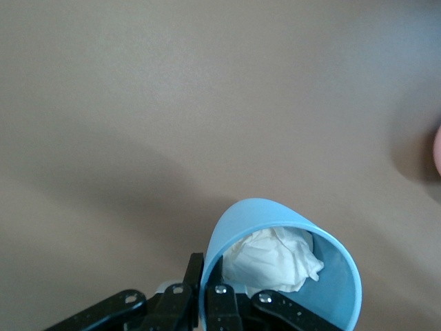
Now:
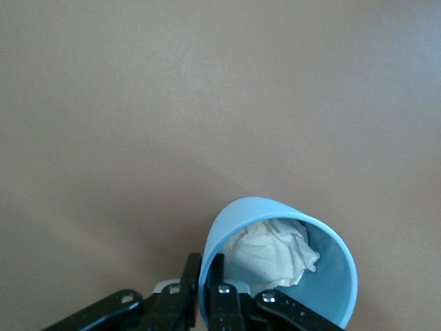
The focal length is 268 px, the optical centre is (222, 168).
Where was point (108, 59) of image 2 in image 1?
[109, 114]
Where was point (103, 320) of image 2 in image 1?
on the gripper
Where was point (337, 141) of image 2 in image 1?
[294, 158]
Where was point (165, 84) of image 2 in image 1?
[157, 129]
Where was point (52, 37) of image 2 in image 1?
[60, 101]
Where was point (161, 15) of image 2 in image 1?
[148, 75]
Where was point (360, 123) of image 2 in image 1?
[309, 143]
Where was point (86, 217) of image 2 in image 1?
[106, 239]
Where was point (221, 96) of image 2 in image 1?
[202, 134]
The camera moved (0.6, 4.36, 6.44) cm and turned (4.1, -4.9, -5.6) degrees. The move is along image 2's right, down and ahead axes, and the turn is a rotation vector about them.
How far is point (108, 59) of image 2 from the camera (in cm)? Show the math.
Same point in image 1: (109, 114)
Lens distortion: small
Without the rotation = (109, 114) rotated by (-4.1, 4.9, 5.6) degrees = (141, 126)
Parallax in y = 126 − 59 = 67 px
Pixels from centre = 126 − 168 = -42 px
Depth = (focal length × move down − pixels from centre × move ahead) ÷ parallax = (268 × 4.36 − (-42) × 6.44) ÷ 67 = (1168.48 − (-270.48)) ÷ 67 = 1438.96 ÷ 67 = 21.5 cm
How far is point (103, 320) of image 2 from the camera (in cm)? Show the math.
Same point in image 1: it moves with the camera, so can't triangulate
Depth by eye ≈ 9.7 cm
